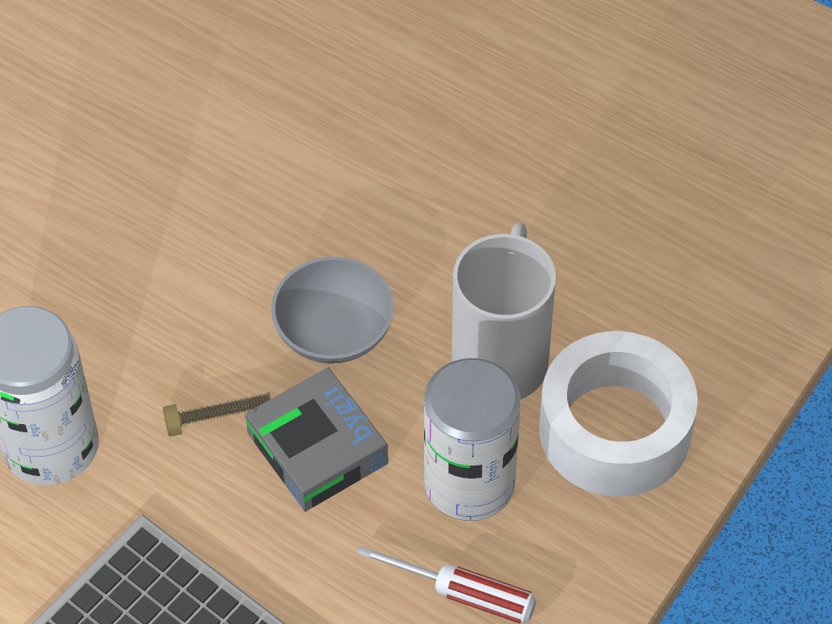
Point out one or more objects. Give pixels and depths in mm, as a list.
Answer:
- screwdriver (471, 588): 1588 mm
- mug (504, 290): 1696 mm

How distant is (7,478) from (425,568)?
1.025 feet

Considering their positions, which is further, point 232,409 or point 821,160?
point 821,160

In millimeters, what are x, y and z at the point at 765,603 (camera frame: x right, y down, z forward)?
(391, 326, 2555)

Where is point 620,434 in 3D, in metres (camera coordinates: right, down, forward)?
(0.150, 0.090, 1.681)

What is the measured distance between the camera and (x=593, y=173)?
1.81 meters

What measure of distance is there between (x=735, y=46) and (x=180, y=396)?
0.55m

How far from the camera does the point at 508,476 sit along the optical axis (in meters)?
1.61

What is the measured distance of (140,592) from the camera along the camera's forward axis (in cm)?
159.3

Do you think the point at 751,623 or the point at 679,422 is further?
the point at 751,623

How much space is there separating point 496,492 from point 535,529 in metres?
0.05

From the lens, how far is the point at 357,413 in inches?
65.23

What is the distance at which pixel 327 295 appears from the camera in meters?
1.74

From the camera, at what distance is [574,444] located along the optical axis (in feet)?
5.32

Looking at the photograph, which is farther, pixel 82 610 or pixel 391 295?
pixel 391 295

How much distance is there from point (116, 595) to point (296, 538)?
13.5cm

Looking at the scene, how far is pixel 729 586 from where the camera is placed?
8.420 feet

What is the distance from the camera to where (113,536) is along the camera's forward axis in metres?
1.64
